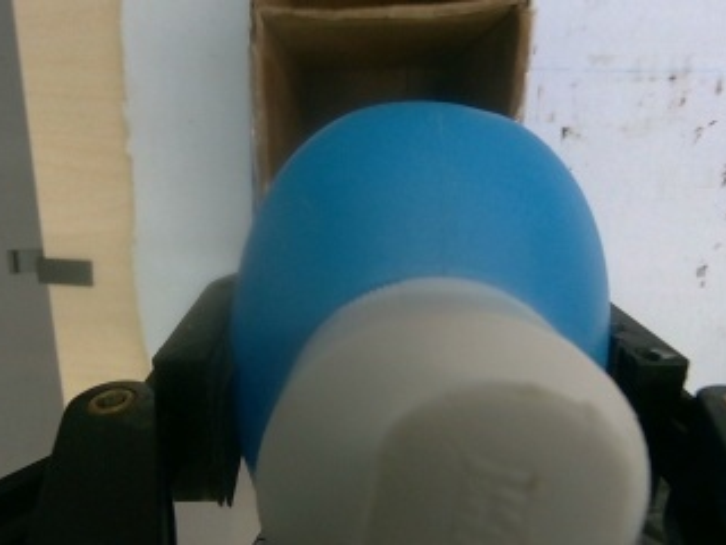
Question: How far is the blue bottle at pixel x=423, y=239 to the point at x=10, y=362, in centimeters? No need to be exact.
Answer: 131 cm

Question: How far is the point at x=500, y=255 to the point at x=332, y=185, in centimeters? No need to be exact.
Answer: 3 cm

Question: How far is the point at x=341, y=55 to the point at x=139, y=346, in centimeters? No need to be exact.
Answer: 28 cm

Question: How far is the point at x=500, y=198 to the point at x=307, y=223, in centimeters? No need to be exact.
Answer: 3 cm

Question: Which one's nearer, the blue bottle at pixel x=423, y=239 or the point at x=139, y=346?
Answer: The blue bottle at pixel x=423, y=239, by the look of it.

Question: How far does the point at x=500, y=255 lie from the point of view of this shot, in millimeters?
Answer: 77 mm.

